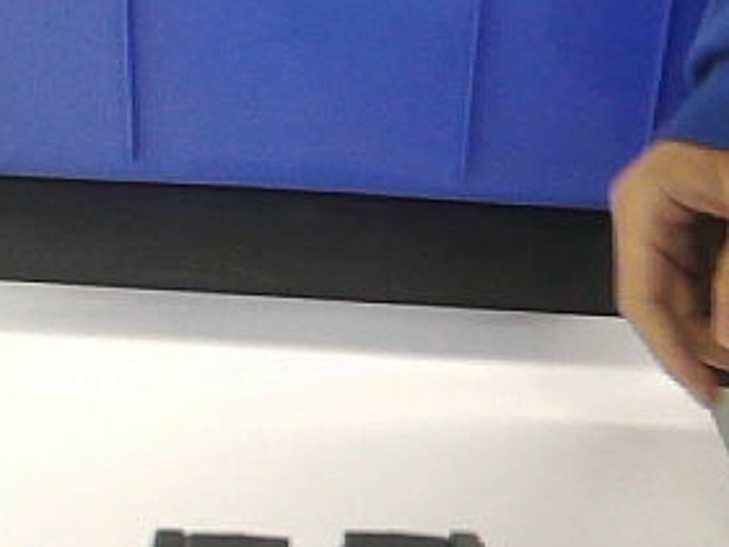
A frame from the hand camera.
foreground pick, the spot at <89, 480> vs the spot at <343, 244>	The spot at <89, 480>
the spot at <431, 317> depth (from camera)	703 millimetres
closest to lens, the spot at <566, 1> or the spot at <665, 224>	The spot at <665, 224>
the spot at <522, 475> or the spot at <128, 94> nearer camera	The spot at <522, 475>
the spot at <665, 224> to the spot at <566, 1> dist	213 millimetres
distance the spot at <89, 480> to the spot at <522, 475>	186 millimetres
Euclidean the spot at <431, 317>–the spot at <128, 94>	214 millimetres
